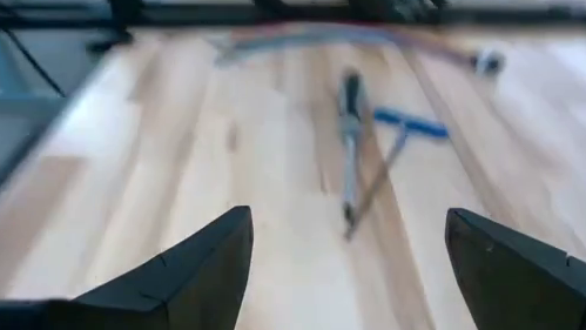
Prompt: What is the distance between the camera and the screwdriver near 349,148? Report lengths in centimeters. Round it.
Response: About 36 cm

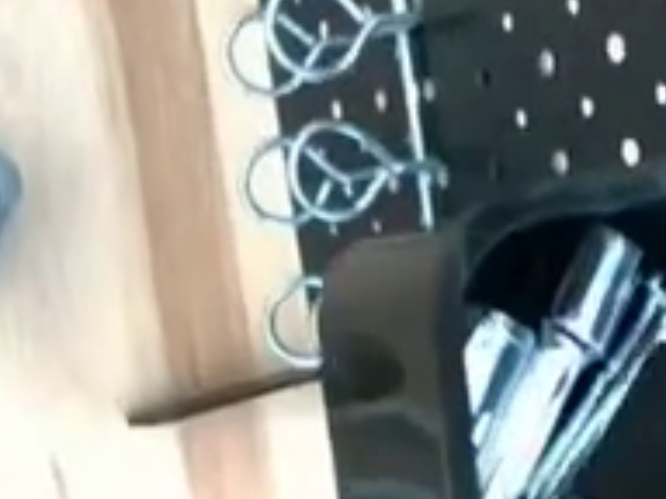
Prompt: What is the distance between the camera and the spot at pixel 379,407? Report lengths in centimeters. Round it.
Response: About 16 cm

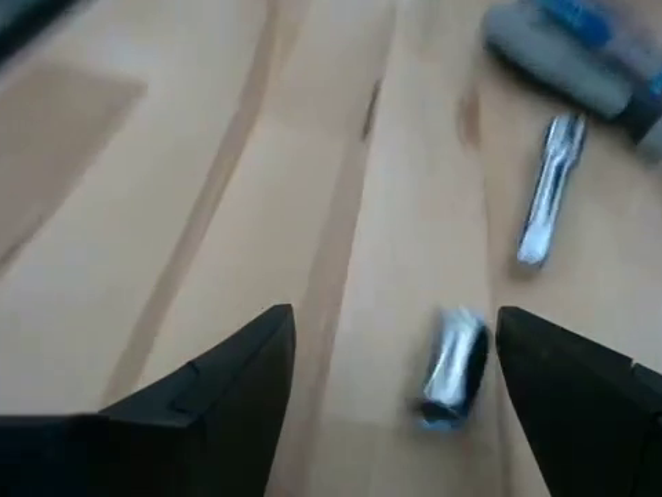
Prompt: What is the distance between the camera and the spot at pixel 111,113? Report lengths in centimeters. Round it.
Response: About 16 cm

